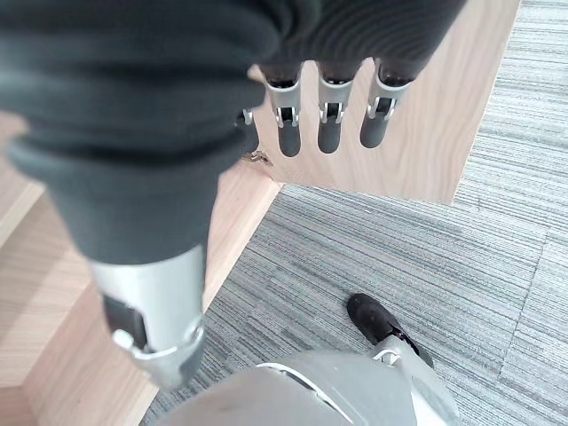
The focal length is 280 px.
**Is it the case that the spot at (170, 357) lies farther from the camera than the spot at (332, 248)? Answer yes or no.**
no

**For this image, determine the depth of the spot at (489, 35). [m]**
0.223 m

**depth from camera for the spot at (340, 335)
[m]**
0.570 m

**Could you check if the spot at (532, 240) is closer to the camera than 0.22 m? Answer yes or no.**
no

